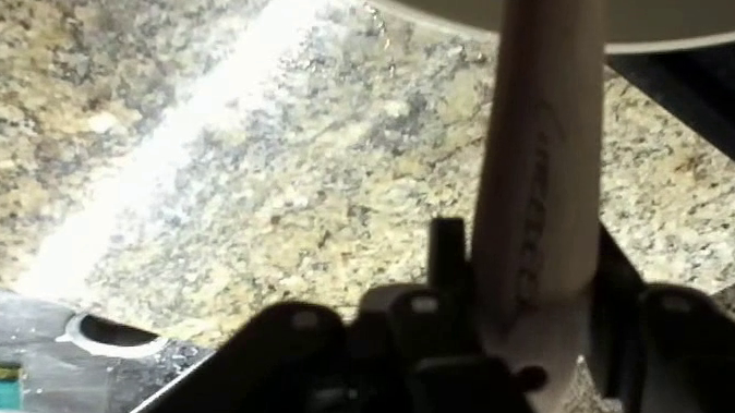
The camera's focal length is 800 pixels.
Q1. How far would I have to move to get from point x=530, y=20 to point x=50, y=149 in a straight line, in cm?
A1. about 36.4 cm

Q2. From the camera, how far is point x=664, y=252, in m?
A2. about 0.589 m

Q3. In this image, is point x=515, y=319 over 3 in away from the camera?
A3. yep

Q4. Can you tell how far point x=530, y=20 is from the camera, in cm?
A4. about 14.3 cm

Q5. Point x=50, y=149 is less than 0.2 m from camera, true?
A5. nope

